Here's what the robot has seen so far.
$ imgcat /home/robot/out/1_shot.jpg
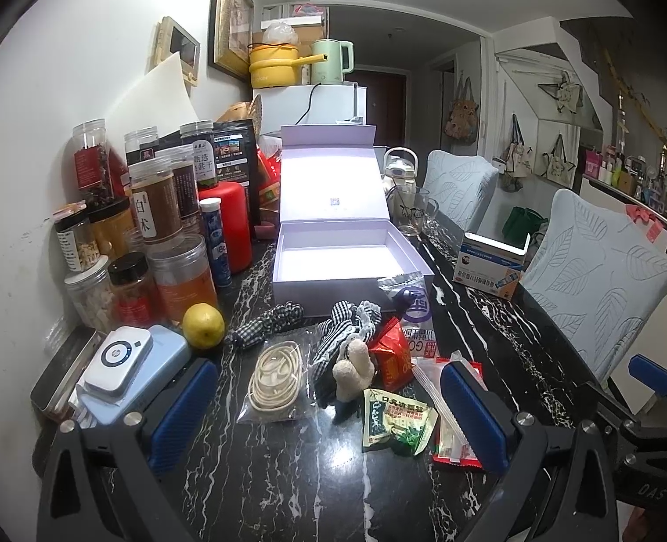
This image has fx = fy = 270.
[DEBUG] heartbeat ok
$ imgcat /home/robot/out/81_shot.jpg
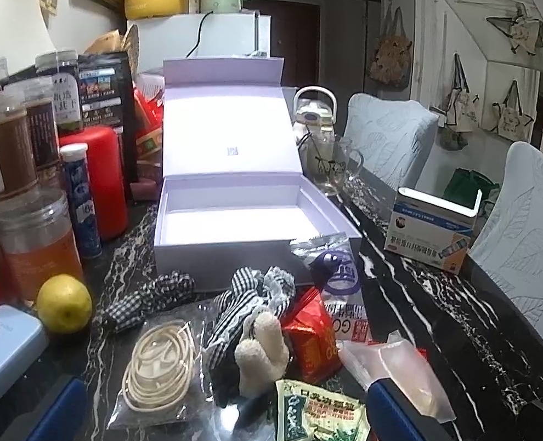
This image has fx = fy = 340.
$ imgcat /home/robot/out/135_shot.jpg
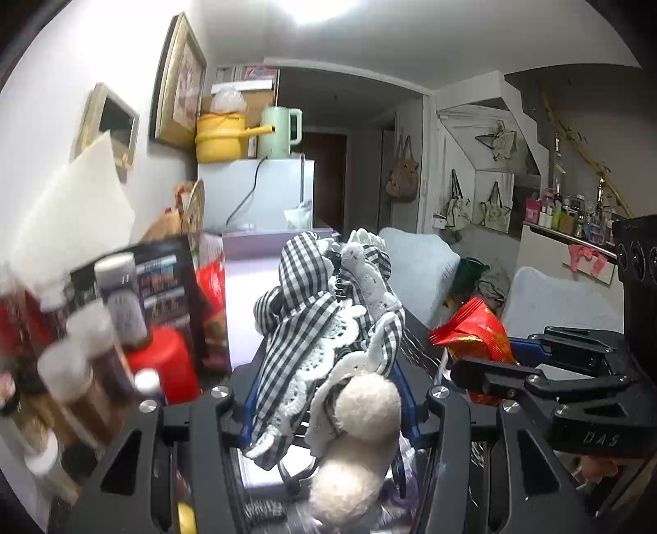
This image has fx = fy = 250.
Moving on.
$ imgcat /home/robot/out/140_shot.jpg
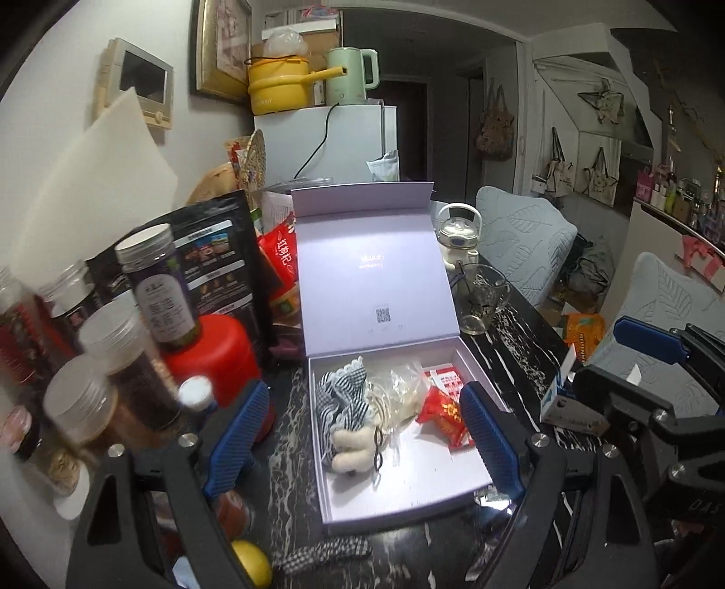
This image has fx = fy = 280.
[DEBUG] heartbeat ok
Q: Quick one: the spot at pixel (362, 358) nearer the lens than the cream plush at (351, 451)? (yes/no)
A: no
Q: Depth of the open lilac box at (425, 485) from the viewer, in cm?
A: The open lilac box at (425, 485) sits about 26.0 cm away.
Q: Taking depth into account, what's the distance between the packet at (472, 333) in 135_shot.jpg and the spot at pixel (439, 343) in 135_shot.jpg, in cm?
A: roughly 2.0 cm
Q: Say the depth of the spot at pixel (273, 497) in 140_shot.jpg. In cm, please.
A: Roughly 25.2 cm.
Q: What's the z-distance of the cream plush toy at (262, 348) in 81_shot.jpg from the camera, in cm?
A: 21.8 cm.
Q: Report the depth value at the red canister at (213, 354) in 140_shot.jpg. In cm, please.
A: Estimated at 24.0 cm.
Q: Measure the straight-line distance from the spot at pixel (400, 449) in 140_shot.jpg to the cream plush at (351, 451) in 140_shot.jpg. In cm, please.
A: That's roughly 8.1 cm.
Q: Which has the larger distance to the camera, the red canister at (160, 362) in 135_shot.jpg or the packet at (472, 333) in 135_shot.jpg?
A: The red canister is farther.
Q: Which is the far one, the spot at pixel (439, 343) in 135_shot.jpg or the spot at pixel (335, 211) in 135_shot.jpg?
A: The spot at pixel (335, 211) in 135_shot.jpg sits farther back.
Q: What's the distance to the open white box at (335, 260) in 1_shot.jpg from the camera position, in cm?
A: The camera is 50.0 cm from the open white box at (335, 260) in 1_shot.jpg.
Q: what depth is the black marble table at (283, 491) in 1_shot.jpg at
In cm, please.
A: The camera is 16.3 cm from the black marble table at (283, 491) in 1_shot.jpg.
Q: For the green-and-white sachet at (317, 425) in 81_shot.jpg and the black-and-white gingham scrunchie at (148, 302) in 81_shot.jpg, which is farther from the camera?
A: The black-and-white gingham scrunchie, by depth.
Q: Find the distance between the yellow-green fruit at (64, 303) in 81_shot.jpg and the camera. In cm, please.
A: Depth: 24.2 cm.
